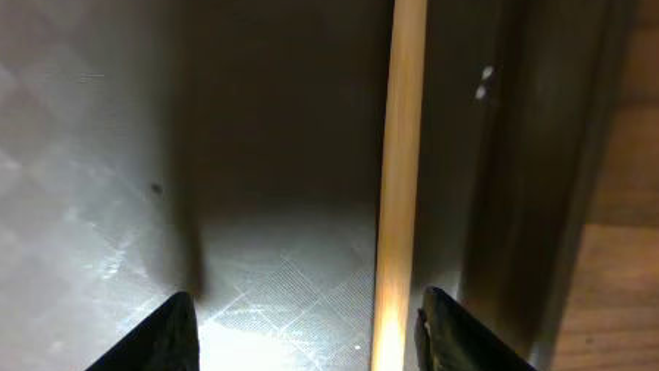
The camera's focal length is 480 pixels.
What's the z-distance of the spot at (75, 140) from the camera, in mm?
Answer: Approx. 90mm.
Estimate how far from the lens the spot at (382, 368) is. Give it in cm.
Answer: Approx. 11.0cm.
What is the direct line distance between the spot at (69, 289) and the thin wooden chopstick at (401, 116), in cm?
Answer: Approx. 7.9cm.
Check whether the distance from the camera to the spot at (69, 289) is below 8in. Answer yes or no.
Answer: Yes.
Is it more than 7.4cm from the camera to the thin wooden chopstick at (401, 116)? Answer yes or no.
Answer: Yes.
